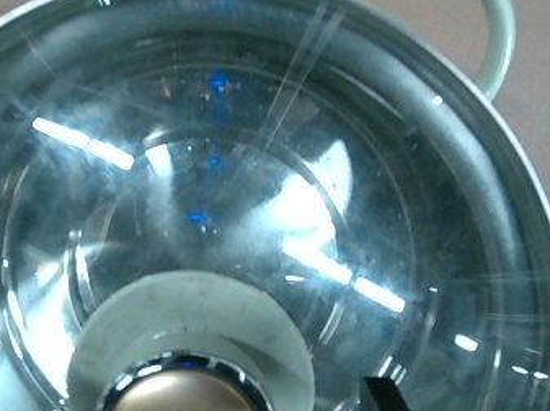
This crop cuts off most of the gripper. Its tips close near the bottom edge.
Question: What distance is the lid at x=243, y=129 from the robot's fingertips?
Answer: 143 mm

